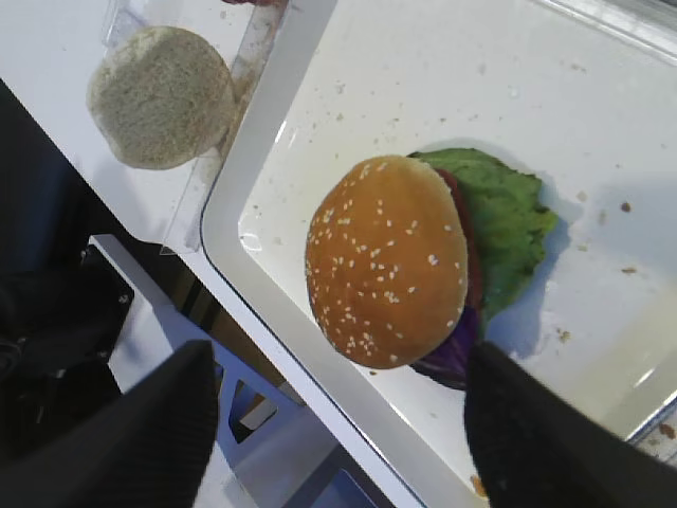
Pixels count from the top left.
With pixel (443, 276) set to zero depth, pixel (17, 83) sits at 338 millimeters.
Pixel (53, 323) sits 444 millimeters from the camera.
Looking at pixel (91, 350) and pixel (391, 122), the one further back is pixel (91, 350).
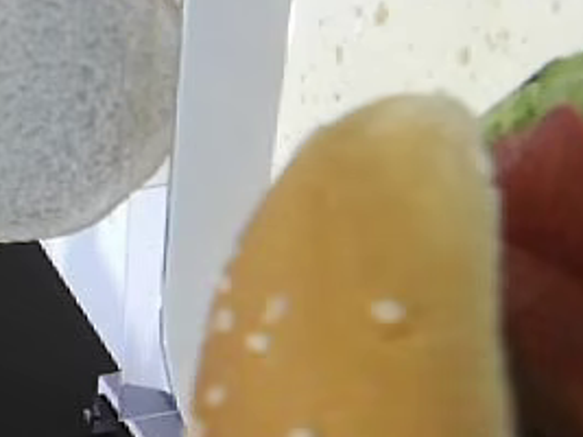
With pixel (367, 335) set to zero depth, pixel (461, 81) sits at 119 millimeters.
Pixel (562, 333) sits 122 millimeters from the camera.
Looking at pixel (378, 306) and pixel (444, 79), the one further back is pixel (444, 79).
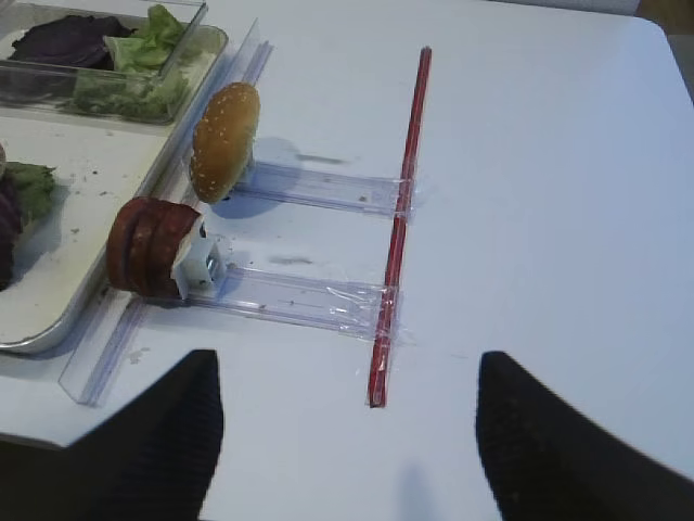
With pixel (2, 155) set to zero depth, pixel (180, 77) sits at 128 millimeters.
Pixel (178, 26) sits 525 millimeters from the camera.
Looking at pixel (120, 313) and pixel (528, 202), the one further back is pixel (528, 202).
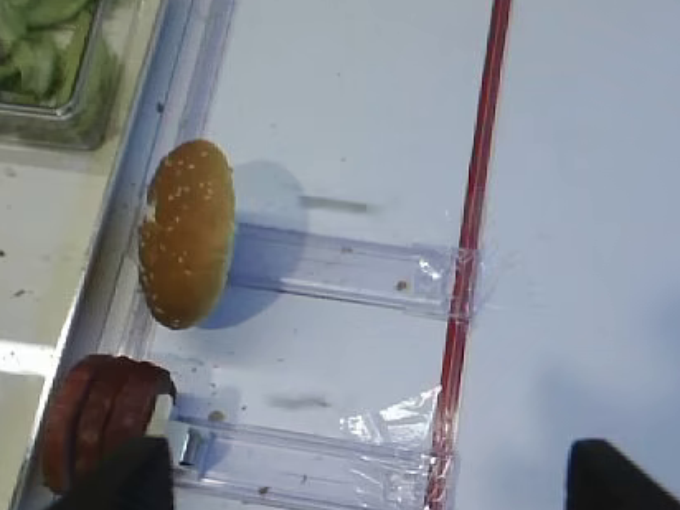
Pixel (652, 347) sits 409 millimeters from the camera.
